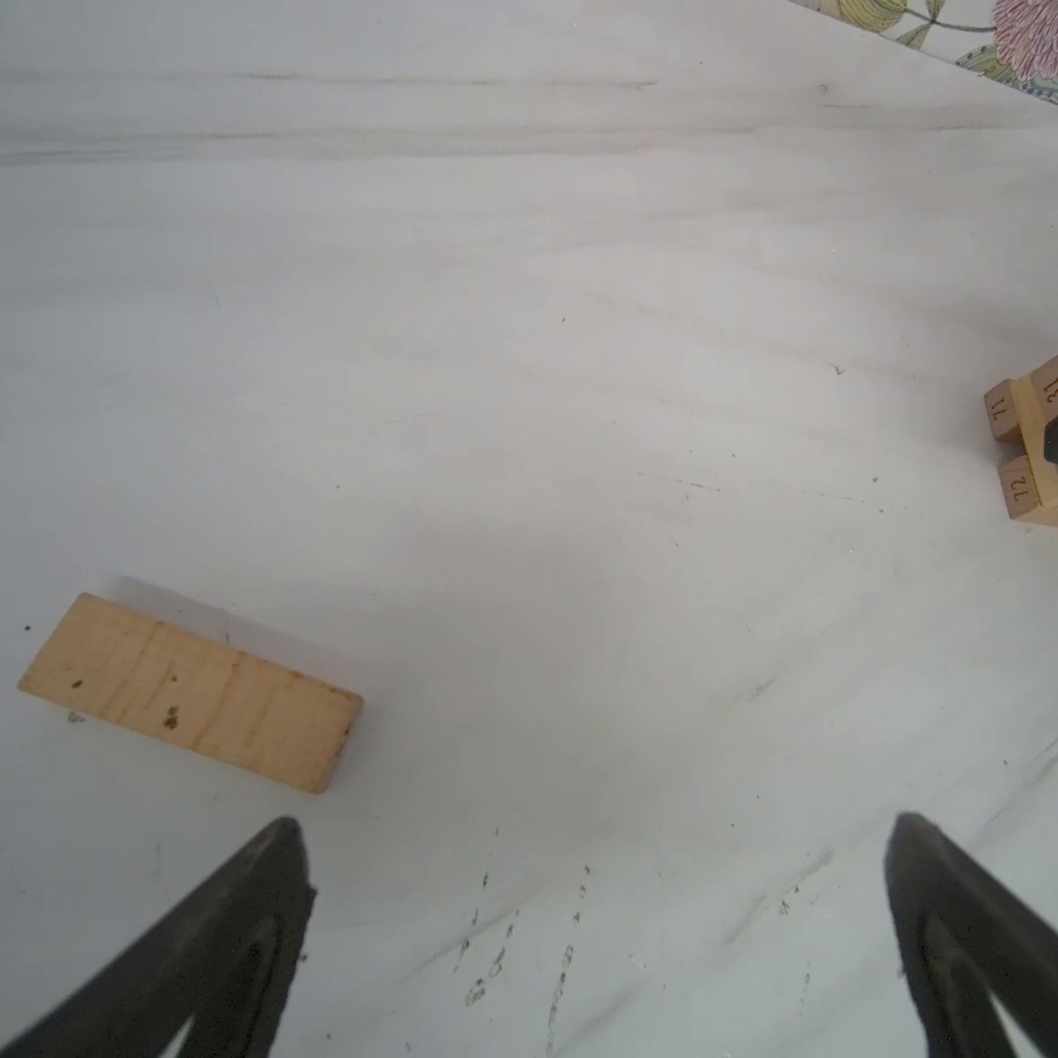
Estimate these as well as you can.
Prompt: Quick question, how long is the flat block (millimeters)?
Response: 76 mm.

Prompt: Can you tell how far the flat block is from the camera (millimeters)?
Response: 153 mm.

